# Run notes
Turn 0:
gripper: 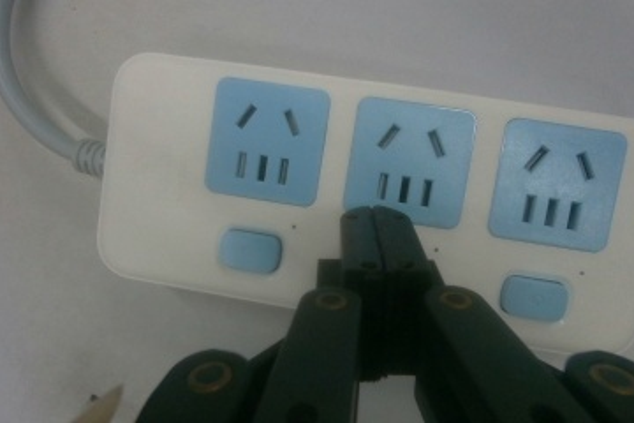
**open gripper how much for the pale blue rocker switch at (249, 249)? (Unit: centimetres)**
1.2 centimeters

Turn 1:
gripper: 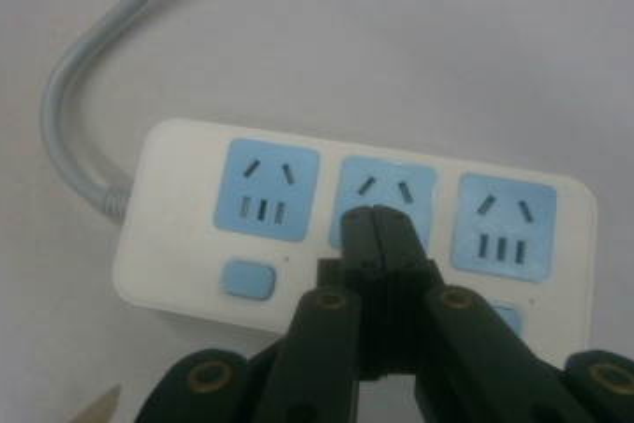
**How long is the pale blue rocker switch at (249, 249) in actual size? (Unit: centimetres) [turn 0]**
1.8 centimeters

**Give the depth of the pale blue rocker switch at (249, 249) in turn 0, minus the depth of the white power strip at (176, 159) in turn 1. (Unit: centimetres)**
-2.7 centimeters

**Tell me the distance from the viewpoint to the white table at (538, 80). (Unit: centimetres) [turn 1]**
17.0 centimeters

